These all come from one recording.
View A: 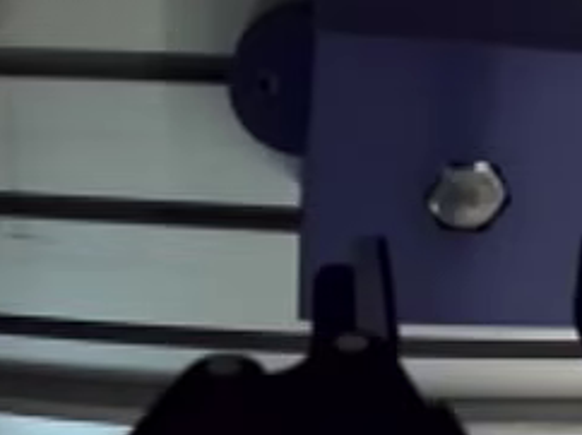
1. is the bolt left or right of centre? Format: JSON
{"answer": "right"}
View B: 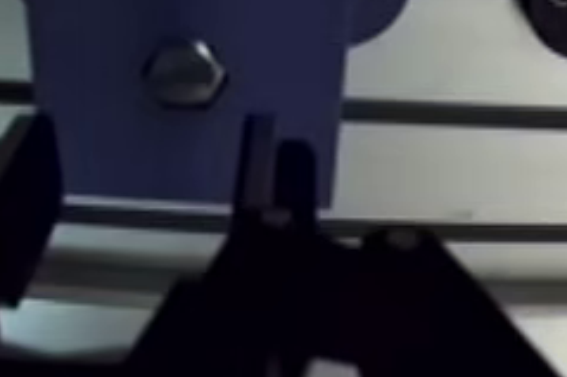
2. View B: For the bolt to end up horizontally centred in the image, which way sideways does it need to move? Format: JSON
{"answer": "right"}
